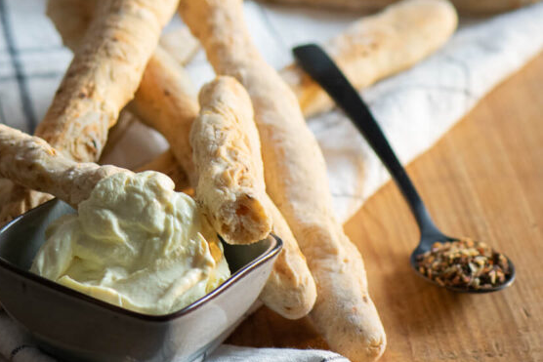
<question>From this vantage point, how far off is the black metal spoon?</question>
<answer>The depth of the black metal spoon is 67.3 centimetres.</answer>
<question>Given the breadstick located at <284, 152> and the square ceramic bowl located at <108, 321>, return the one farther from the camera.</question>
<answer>Of the breadstick located at <284, 152> and the square ceramic bowl located at <108, 321>, the more distant from the viewpoint is the breadstick.</answer>
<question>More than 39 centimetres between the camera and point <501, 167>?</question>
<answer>yes</answer>
